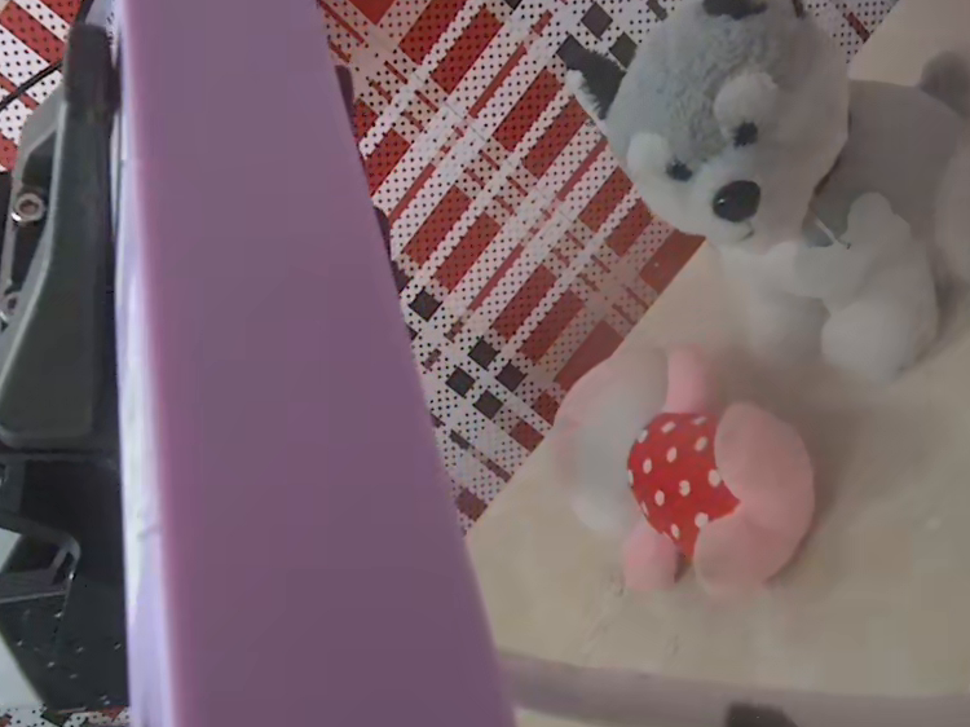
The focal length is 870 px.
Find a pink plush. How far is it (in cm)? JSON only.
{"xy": [683, 467], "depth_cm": 47.0}
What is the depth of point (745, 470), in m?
0.44
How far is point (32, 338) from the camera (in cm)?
16.2
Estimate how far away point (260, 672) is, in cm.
8.2
